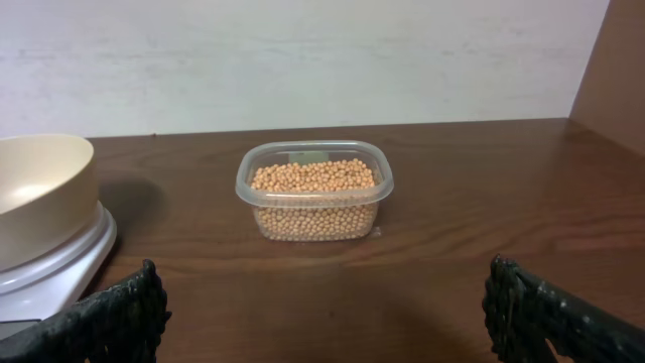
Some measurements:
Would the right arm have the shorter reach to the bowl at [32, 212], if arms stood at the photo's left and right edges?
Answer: No.
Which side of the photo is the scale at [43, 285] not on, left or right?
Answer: Right.
